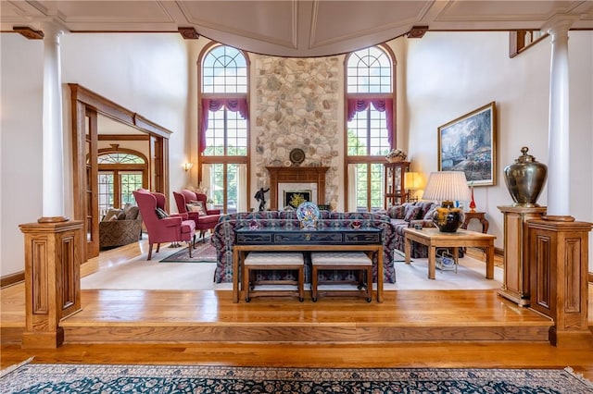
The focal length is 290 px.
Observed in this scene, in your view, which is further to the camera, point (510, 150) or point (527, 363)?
point (510, 150)

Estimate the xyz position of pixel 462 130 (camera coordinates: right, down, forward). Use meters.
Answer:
(3.35, -1.33, 5.87)

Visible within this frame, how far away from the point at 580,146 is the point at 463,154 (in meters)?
2.34

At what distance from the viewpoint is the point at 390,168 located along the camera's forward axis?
8.44 metres

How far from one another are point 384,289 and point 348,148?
21.6 ft

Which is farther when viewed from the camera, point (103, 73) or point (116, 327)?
point (103, 73)

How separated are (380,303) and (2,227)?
4.25 m

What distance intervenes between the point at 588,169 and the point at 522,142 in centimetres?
109

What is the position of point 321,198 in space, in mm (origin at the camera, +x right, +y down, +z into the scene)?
(773, 42, 8836)

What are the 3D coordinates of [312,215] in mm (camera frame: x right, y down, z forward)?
(170, 190, 3062)

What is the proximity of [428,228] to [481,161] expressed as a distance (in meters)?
1.98

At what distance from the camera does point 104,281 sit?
350cm

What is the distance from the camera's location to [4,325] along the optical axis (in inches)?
92.0

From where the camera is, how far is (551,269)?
2.35 meters

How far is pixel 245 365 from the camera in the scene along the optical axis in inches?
79.4

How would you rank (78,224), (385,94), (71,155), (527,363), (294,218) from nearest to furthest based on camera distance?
1. (527,363)
2. (78,224)
3. (294,218)
4. (71,155)
5. (385,94)

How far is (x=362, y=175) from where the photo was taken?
924 centimetres

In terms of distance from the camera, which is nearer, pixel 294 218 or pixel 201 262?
pixel 294 218

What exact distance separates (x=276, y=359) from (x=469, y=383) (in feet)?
4.14

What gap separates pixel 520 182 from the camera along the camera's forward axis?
8.74 feet

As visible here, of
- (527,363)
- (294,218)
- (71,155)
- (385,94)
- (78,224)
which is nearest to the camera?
(527,363)

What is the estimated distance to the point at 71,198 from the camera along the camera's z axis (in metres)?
4.24

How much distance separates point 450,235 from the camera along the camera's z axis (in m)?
3.68
